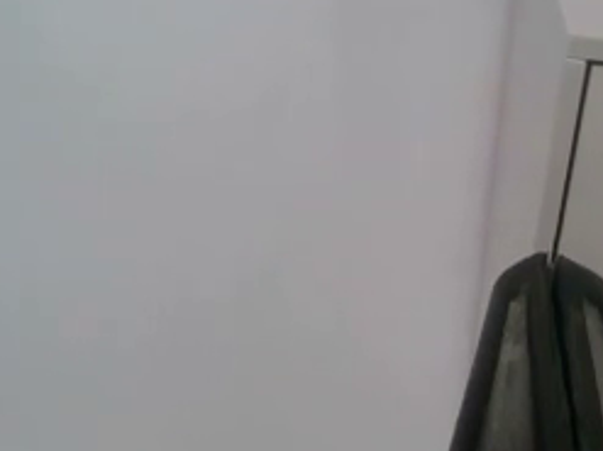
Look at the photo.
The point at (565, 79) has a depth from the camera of 34.8 centimetres.
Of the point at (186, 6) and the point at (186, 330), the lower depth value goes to the point at (186, 6).
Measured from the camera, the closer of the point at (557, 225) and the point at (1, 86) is the point at (557, 225).
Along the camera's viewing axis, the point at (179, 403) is 93.5 centimetres out.
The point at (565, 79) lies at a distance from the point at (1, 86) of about 55.3 centimetres.
